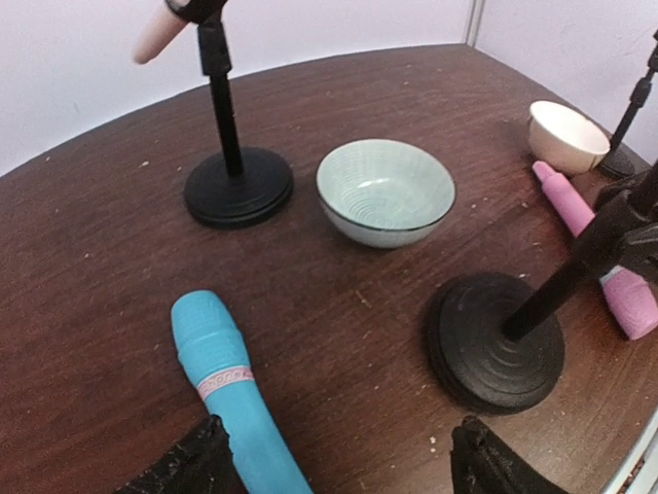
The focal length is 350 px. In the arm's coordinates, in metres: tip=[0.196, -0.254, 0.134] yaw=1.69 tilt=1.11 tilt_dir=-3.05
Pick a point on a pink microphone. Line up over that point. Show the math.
Pink microphone: at (631, 303)
Where the gripper would land: (330, 468)
Offset right in the image ≈ 0.258 m
Offset up in the image ≈ 0.097 m
Image right, in the arm's axes = (cos(yaw), sin(yaw)) = (cos(1.69), sin(1.69)) = (-0.119, 0.993)
Image up, in the arm's axes = (-sin(yaw), cos(yaw)) = (-0.993, -0.119)
Move = offset right · image right + offset up · image up = 0.258 · (-0.119, 0.993) + 0.097 · (-0.993, -0.119) = (-0.127, 0.245) m
Goal = tip + move = (0.196, -0.254) + (-0.127, 0.245) = (0.069, -0.009) m
Distance to move = √((-0.127)² + 0.245²) = 0.276 m
Already lined up (within 0.02 m)? 0.276 ≥ 0.02, so no
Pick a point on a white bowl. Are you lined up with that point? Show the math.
White bowl: at (387, 192)
Where the gripper would land: (330, 468)
Offset right in the image ≈ 0.046 m
Offset up in the image ≈ 0.222 m
Image right, in the arm's axes = (cos(yaw), sin(yaw)) = (cos(1.69), sin(1.69)) = (-0.119, 0.993)
Image up, in the arm's axes = (-sin(yaw), cos(yaw)) = (-0.993, -0.119)
Move = offset right · image right + offset up · image up = 0.046 · (-0.119, 0.993) + 0.222 · (-0.993, -0.119) = (-0.226, 0.019) m
Goal = tip + move = (0.196, -0.254) + (-0.226, 0.019) = (-0.030, -0.235) m
Distance to move = √((-0.226)² + 0.019²) = 0.227 m
Lined up (within 0.02 m)? 0.227 ≥ 0.02, so no
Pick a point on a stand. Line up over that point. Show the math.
Stand: at (239, 187)
Where the gripper would land: (330, 468)
Offset right in the image ≈ -0.092 m
Offset up in the image ≈ 0.230 m
Image right, in the arm's axes = (cos(yaw), sin(yaw)) = (cos(1.69), sin(1.69)) = (-0.119, 0.993)
Image up, in the arm's axes = (-sin(yaw), cos(yaw)) = (-0.993, -0.119)
Move = offset right · image right + offset up · image up = -0.092 · (-0.119, 0.993) + 0.230 · (-0.993, -0.119) = (-0.217, -0.119) m
Goal = tip + move = (0.196, -0.254) + (-0.217, -0.119) = (-0.021, -0.373) m
Distance to move = √((-0.217)² + (-0.119)²) = 0.247 m
Already lined up (within 0.02 m)? 0.247 ≥ 0.02, so no
